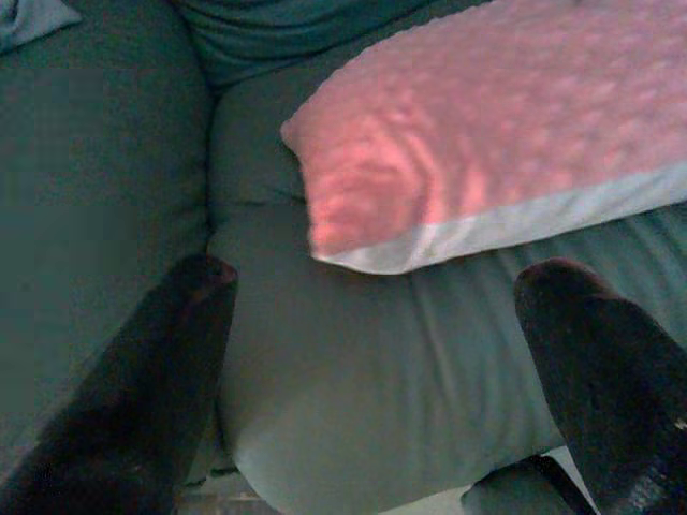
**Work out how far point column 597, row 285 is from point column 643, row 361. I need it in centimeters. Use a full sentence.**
The straight-line distance between point column 597, row 285 and point column 643, row 361 is 2.3 centimeters.

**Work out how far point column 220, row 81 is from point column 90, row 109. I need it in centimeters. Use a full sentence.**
The straight-line distance between point column 220, row 81 and point column 90, row 109 is 23.1 centimeters.

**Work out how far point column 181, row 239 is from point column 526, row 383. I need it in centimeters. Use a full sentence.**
The straight-line distance between point column 181, row 239 and point column 526, row 383 is 27.7 centimeters.

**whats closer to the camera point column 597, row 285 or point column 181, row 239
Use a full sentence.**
Out of point column 597, row 285 and point column 181, row 239, closest to the camera is point column 597, row 285.

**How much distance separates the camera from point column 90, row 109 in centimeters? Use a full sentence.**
The distance between the lens and point column 90, row 109 is 36.3 centimeters.

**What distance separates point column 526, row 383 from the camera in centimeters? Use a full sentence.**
Measured from the camera, point column 526, row 383 is 27.0 centimeters away.

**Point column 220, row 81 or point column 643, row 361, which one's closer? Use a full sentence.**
Of point column 643, row 361 and point column 220, row 81, the lower depth value goes to point column 643, row 361.

